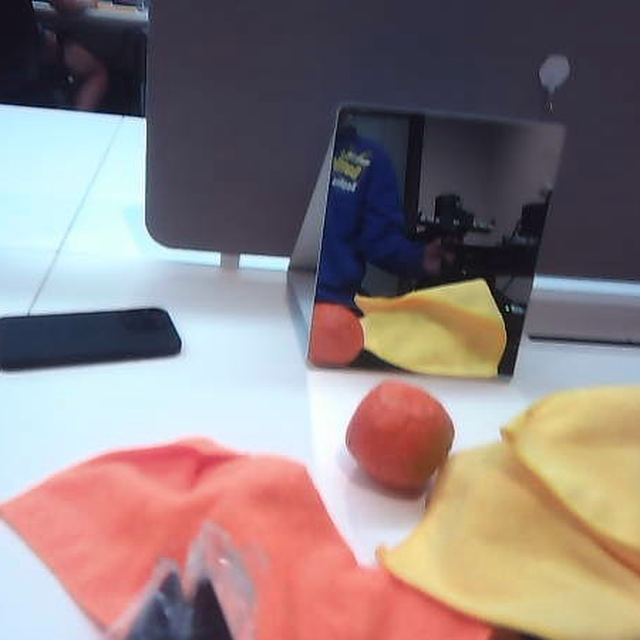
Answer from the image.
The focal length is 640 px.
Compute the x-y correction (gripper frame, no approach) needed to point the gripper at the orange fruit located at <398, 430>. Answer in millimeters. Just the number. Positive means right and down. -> [+106, +177]
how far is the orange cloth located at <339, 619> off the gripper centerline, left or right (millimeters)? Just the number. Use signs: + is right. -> +54
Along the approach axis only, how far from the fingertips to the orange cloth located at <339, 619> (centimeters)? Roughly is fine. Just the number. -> 16
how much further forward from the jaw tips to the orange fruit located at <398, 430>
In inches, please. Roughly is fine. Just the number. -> 11
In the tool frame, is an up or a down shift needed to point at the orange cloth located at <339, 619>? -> down
